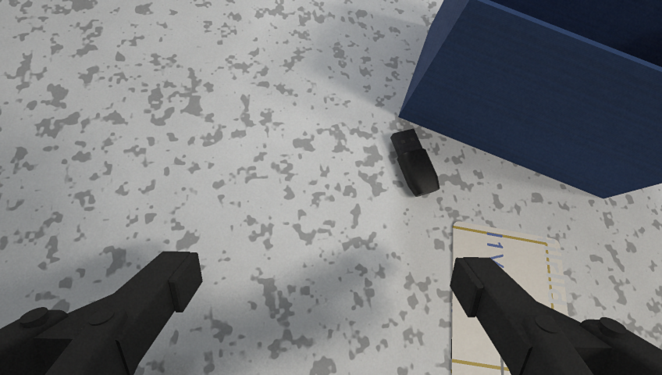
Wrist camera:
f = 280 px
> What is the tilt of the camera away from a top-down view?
19°
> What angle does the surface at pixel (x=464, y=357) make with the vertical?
90°
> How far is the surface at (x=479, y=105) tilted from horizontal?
90°
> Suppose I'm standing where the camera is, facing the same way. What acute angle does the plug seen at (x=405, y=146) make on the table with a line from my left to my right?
72°
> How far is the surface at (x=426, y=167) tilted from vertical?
88°
